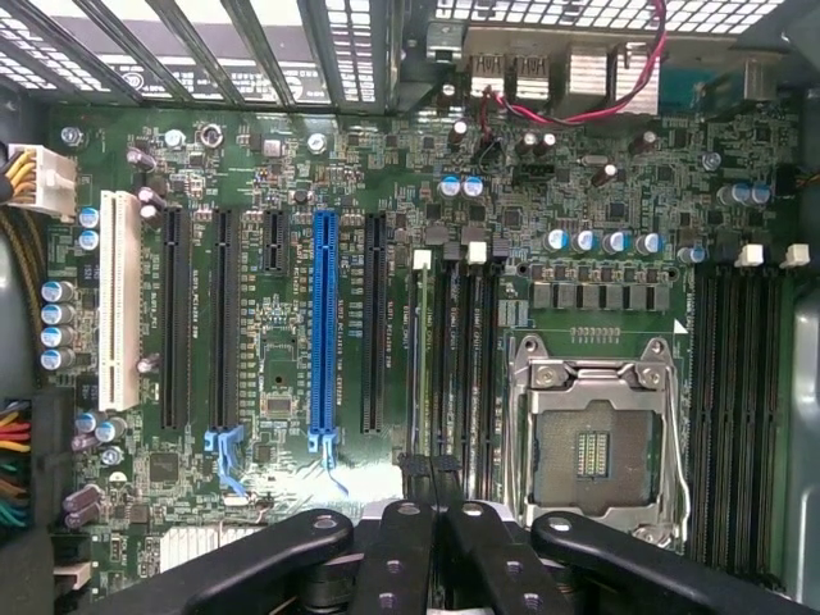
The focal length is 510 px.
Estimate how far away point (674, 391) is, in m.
0.22
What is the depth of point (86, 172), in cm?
20.6
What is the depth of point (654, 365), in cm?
21.5
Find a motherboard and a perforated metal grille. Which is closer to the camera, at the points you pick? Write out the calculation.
Motherboard: pixel (317, 300), depth: about 20.4 cm
Perforated metal grille: pixel (741, 18), depth: about 17.1 cm
Compare the depths: 17.1 < 20.4
Answer: perforated metal grille
